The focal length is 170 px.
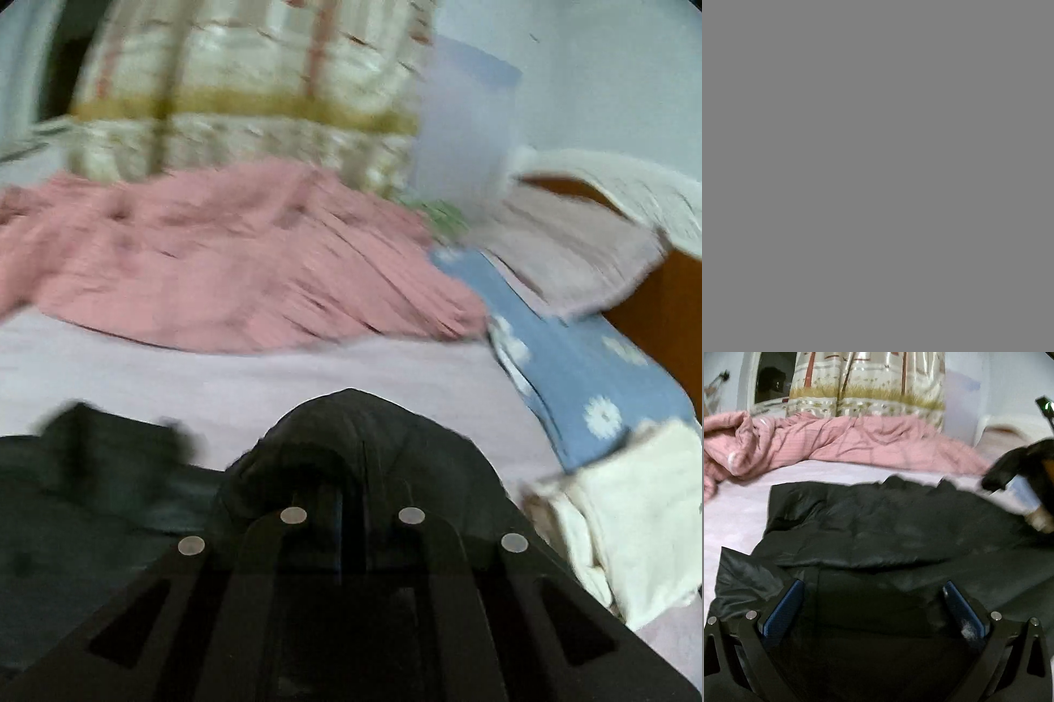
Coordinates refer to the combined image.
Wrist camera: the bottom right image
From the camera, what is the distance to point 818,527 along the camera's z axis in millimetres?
191

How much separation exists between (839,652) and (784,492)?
0.223 meters

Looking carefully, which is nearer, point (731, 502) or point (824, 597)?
point (824, 597)

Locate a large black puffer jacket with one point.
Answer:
(874,524)

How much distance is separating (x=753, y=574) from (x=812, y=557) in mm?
59

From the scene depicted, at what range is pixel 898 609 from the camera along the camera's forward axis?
0.102 m

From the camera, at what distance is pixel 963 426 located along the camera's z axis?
3.873 feet

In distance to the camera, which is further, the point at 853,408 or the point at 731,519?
the point at 853,408

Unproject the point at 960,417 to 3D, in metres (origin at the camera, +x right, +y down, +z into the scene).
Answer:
(0.747, -0.995, 1.125)

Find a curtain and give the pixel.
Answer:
(868, 381)

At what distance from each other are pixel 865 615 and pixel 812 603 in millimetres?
38

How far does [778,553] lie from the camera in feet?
0.442

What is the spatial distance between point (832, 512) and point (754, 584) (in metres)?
0.138

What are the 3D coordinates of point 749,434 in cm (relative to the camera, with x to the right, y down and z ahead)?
(-35.1, -25.8, 29.5)

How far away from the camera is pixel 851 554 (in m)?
0.141

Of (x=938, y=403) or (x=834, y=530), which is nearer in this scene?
(x=834, y=530)

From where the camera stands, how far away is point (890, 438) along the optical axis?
651mm

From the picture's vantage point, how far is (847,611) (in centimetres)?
9.8

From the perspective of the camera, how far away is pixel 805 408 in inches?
33.05

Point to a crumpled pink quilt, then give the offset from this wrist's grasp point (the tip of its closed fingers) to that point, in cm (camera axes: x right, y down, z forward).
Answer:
[825, 440], offset (-19.7, -37.3, 42.3)
